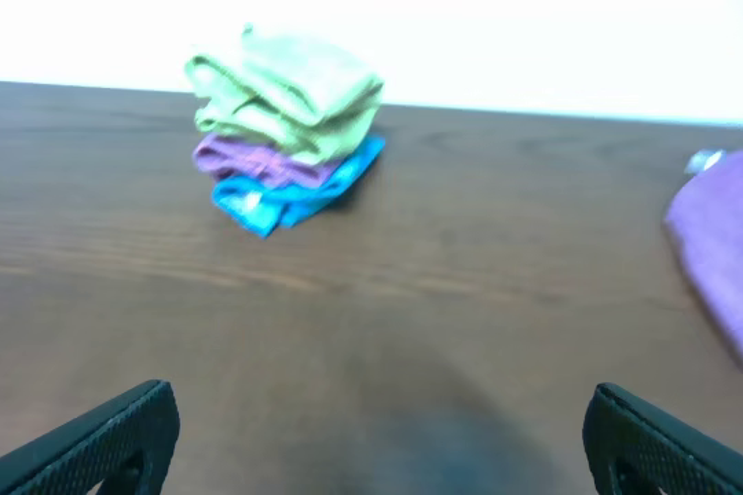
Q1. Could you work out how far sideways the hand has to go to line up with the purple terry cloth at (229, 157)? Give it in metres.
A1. left: 0.120

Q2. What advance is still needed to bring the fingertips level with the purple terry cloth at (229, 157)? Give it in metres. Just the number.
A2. 0.285

